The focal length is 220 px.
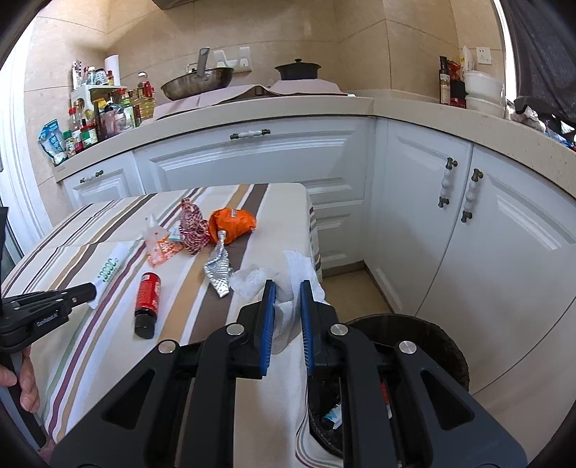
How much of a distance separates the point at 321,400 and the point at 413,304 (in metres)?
0.46

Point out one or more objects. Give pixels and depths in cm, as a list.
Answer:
- black trash bin [443, 342]: 28.1 cm
- crumpled white tissue [293, 274]: 12.8 cm
- pan [198, 85]: 64.2 cm

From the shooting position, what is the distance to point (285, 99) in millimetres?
557

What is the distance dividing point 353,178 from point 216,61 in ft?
2.86

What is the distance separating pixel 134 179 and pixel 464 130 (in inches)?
35.75

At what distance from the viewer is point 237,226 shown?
10.36 inches

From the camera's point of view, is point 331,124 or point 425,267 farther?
point 331,124

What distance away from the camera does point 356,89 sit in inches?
34.77

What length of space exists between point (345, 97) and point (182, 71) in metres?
0.90

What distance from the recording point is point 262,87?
574 millimetres

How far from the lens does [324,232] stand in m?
0.86

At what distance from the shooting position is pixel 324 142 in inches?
26.21

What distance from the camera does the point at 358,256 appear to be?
38.17 inches

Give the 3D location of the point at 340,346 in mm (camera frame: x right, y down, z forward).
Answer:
(18, 40, 70)

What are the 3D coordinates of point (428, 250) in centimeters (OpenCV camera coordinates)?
(38.2, 5.0, 52.0)

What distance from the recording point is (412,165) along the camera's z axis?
0.53 m

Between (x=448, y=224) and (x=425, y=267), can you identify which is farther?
(x=425, y=267)

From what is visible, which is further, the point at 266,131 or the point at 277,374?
the point at 266,131
